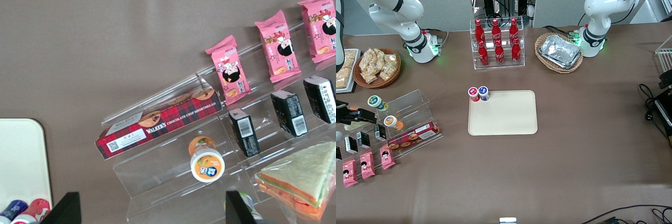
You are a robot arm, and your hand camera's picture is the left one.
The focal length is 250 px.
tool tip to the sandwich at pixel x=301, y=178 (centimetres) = 28.4
